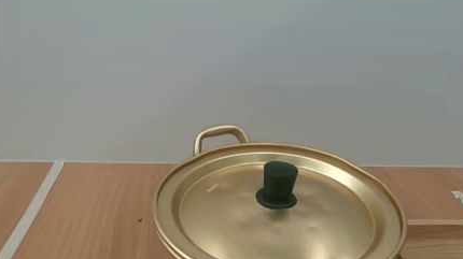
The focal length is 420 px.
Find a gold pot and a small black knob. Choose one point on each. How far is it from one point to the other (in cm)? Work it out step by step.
Gold pot: pixel (294, 234), depth ≈ 26.0 cm
Small black knob: pixel (277, 195), depth ≈ 27.7 cm
Difference in the image plane ≈ 2.6 cm
Depth difference = 27.7 − 26.0 = 1.7 cm
Distance = √(difference in the image plane² + depth difference²) = √(2.6² + 1.7²) = 3.1 cm
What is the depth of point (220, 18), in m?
0.413
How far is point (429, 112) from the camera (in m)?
0.478
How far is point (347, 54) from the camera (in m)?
0.438
